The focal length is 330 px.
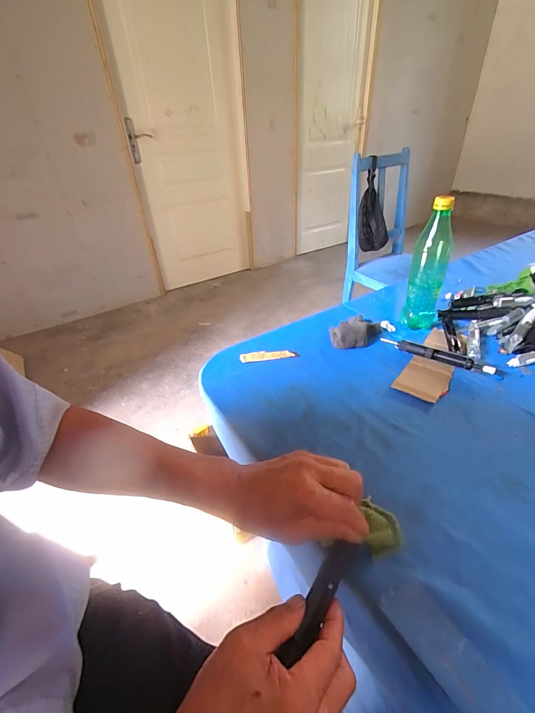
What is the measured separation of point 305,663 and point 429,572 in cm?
14.4

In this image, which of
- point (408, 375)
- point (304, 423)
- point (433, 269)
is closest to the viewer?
point (304, 423)

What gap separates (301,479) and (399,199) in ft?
5.065

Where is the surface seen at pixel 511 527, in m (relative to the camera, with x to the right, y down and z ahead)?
(0.252, 0.177, 0.338)

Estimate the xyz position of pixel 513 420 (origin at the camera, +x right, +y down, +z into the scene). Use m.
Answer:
(0.340, 0.088, 0.450)

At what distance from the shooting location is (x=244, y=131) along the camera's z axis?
210.0 centimetres

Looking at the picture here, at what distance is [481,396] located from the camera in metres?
0.494

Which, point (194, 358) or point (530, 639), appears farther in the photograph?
point (194, 358)

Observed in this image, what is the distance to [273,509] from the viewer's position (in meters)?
0.293

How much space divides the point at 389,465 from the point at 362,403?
0.108 metres

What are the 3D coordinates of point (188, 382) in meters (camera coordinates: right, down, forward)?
(-0.374, 0.124, 1.550)

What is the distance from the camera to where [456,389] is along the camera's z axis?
50.7 centimetres

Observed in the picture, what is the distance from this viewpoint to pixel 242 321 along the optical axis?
201.2 centimetres

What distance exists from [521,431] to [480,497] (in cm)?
13.2

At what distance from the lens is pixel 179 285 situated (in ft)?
8.335

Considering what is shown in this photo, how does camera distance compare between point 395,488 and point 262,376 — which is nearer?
point 395,488

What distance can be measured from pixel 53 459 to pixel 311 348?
0.437 metres

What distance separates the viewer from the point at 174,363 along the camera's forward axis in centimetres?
168.4

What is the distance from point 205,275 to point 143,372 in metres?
1.199

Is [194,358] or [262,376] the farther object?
[194,358]

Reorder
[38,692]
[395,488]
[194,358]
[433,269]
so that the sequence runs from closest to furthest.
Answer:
[38,692]
[395,488]
[433,269]
[194,358]

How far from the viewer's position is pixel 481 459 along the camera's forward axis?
0.403 m

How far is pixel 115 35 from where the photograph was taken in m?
1.464
